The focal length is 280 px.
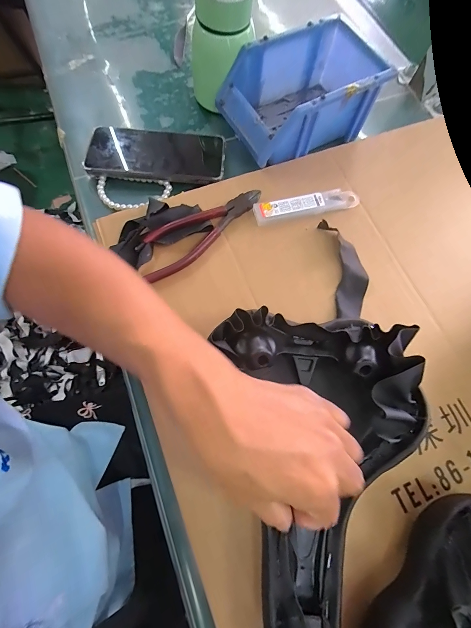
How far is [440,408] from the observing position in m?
0.268

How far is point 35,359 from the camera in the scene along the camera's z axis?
3.113ft

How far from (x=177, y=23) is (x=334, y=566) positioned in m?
0.733

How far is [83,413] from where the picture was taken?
405 millimetres

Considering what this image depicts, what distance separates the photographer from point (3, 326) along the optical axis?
937 millimetres

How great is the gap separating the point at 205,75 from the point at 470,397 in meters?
0.494

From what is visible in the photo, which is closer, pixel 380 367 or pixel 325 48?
pixel 380 367

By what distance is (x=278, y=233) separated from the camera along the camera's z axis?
0.318m

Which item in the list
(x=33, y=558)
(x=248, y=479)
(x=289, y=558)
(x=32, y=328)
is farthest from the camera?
(x=32, y=328)

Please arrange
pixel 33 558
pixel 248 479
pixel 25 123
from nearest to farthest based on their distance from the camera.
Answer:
pixel 248 479 → pixel 33 558 → pixel 25 123

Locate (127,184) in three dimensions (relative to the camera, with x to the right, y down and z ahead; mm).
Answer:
(-134, -160, 349)

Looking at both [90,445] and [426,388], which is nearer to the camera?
[426,388]

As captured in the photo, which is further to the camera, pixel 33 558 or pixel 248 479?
pixel 33 558

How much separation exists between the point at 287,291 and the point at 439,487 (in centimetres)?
22.2

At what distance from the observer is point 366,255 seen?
1.038 ft

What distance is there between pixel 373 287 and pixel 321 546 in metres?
0.236

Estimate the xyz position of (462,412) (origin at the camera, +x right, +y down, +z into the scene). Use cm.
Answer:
(21.6, 9.3, 26.7)

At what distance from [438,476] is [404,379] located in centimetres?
12.5

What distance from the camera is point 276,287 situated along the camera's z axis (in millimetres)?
303

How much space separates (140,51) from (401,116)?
423mm

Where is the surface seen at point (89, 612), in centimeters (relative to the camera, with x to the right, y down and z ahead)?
(-13.2, 27.0, 25.4)

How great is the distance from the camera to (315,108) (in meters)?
0.303

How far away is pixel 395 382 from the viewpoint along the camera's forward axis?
0.655 feet
